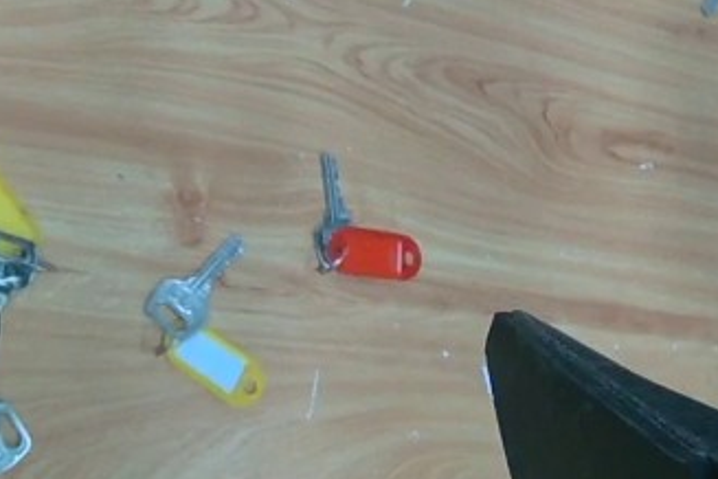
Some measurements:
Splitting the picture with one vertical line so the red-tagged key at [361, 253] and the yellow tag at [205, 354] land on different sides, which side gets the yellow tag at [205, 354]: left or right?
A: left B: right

A: left

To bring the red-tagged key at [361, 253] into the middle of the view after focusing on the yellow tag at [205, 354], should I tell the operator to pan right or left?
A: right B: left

A: right

